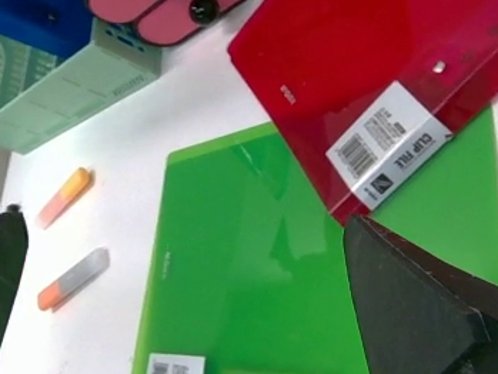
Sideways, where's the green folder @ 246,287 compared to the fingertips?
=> The TCP must translate sideways to align with the green folder @ 246,287, by 4 cm right.
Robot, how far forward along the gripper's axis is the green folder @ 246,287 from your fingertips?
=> The forward offset of the green folder @ 246,287 from the gripper's fingertips along the gripper's pointing direction is 12 cm.
